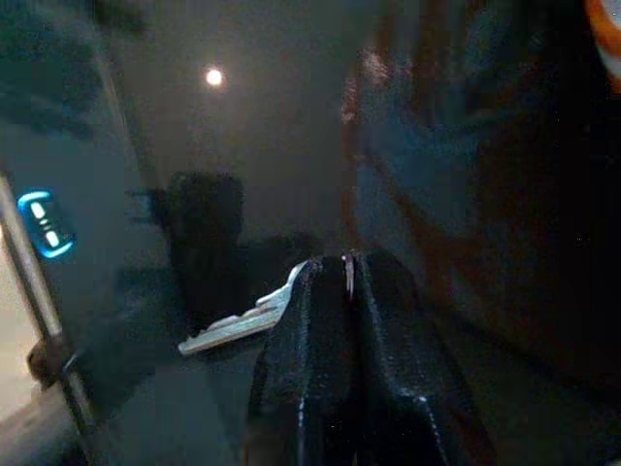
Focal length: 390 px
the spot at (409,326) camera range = 7.0 cm
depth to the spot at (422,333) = 6.8 cm
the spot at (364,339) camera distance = 7.1 cm
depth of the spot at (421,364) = 6.1 cm
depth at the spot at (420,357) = 6.2 cm
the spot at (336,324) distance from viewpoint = 6.8 cm
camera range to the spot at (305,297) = 7.3 cm
